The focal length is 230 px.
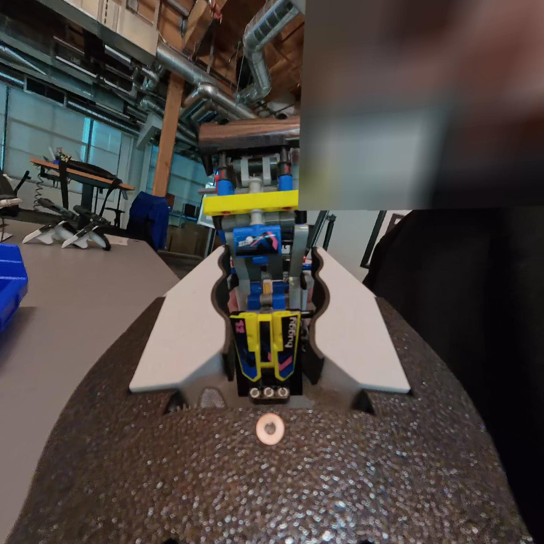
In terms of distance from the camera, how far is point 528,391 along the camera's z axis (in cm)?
16.6

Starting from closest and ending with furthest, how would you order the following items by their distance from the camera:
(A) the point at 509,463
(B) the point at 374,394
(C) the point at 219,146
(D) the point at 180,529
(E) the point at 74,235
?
(D) the point at 180,529 < (B) the point at 374,394 < (C) the point at 219,146 < (A) the point at 509,463 < (E) the point at 74,235

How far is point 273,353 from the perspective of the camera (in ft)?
0.43

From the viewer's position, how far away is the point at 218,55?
3.41 metres

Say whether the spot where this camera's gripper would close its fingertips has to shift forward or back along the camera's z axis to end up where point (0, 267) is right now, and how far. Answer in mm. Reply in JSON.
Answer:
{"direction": "forward", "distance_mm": 190}

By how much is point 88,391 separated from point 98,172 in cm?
279.0

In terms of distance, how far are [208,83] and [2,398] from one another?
3658 mm

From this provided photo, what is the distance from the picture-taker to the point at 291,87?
10.466ft

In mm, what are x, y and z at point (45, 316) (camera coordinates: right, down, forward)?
(-364, 71, 368)

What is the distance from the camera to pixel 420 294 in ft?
0.86

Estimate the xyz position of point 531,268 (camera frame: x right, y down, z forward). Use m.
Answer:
(0.211, -0.003, 0.186)

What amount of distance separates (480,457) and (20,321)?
511 millimetres

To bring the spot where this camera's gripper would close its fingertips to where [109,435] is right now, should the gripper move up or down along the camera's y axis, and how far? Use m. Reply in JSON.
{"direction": "down", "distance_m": 0.052}

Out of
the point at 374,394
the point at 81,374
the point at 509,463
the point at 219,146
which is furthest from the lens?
the point at 81,374

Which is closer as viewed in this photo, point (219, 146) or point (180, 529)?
point (180, 529)

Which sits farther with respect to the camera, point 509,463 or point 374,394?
point 509,463

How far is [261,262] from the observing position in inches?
5.22

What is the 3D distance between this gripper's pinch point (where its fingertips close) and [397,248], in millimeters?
240

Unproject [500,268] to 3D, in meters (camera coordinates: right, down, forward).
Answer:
(0.206, -0.003, 0.206)

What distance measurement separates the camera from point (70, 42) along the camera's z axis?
11.907ft

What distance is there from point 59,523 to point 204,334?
4.6cm

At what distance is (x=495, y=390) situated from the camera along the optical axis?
18.6 centimetres

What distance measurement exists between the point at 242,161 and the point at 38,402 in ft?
0.98

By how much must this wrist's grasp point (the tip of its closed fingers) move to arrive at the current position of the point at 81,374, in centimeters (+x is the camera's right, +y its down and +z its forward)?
(-22.5, 13.5, 11.7)

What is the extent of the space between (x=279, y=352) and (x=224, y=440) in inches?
3.48

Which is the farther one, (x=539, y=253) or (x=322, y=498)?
(x=539, y=253)

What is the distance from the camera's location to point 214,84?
312.9 centimetres
